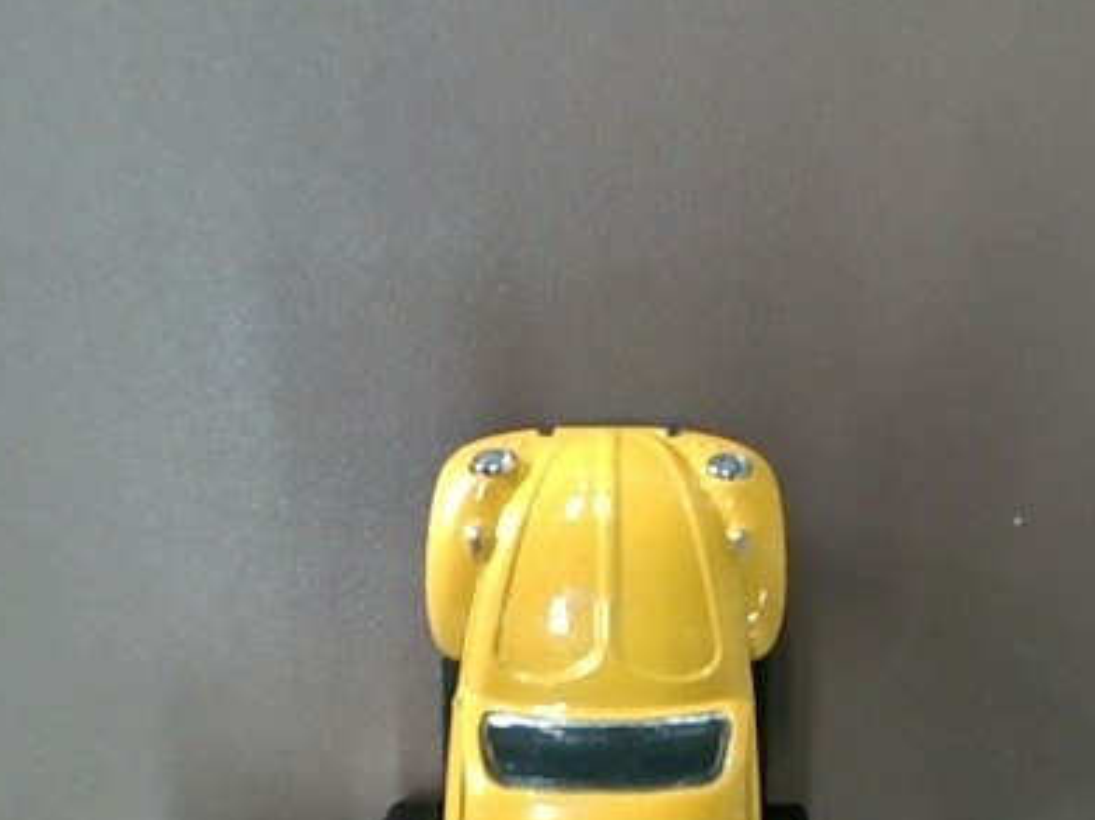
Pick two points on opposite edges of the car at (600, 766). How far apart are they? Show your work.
True size ≈ 3.6 cm
Edges: (446, 766), (757, 766)
Size in pixels = 757 − 446 = 311 px
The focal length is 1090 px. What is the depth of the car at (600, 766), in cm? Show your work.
Distance from the camera = focal length × true size ÷ size in pixels = 1090 × 3.6 ÷ 311 = 12.6 cm
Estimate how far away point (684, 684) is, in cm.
12.6
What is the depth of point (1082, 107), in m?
0.164
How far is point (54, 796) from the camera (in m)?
0.152
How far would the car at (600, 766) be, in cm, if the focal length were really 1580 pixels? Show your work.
Distance from the camera = focal length × true size ÷ size in pixels = 1580 × 3.6 ÷ 311 = 18.3 cm
